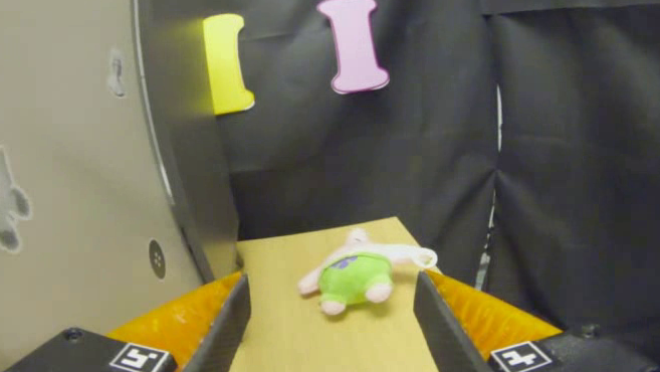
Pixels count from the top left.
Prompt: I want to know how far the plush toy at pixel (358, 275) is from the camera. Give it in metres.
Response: 0.424m

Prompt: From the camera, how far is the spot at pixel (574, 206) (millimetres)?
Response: 630mm

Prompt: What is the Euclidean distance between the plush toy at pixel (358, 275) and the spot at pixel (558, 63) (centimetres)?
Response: 66.8cm

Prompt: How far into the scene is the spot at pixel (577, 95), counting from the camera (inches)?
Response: 21.3in

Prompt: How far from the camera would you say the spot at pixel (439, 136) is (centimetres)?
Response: 74.1cm

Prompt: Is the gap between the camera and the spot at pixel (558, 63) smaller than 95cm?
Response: yes

